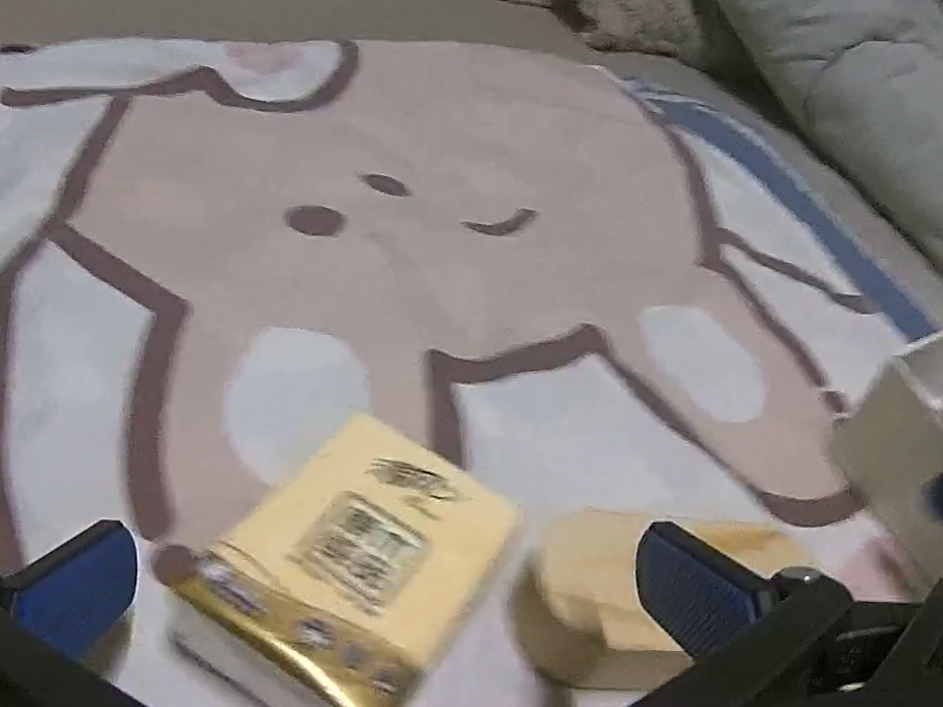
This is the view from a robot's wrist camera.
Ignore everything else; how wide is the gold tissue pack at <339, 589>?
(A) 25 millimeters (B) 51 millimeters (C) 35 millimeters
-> B
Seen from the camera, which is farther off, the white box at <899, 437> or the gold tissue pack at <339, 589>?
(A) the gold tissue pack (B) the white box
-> B
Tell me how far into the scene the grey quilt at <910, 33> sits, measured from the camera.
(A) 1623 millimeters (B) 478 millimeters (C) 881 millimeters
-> B
